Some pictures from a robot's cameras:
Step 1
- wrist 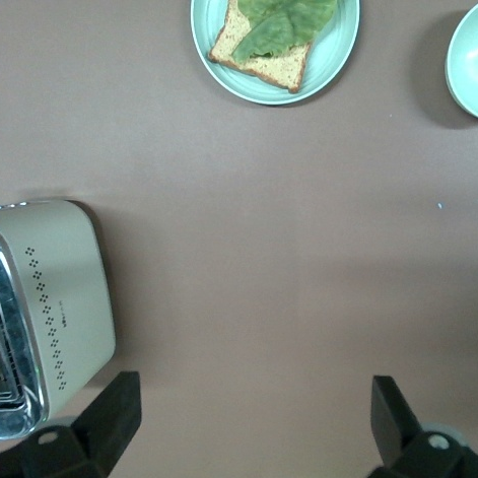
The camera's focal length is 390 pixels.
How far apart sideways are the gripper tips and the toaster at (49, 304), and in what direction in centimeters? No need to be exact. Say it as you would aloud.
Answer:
twenty-five centimetres left
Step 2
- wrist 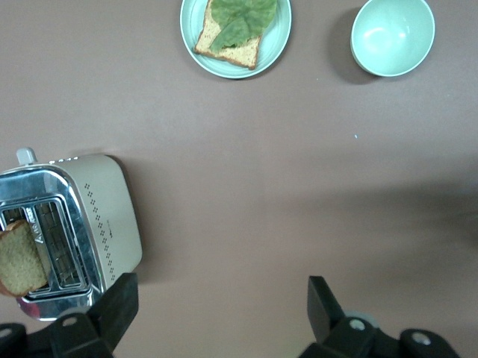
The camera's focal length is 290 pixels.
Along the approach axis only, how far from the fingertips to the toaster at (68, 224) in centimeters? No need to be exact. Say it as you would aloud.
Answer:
twenty-six centimetres
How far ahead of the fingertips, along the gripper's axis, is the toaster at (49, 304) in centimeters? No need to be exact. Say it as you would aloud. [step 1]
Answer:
twenty-seven centimetres
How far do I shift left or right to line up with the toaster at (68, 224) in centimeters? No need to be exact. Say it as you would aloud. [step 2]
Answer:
twenty-five centimetres left
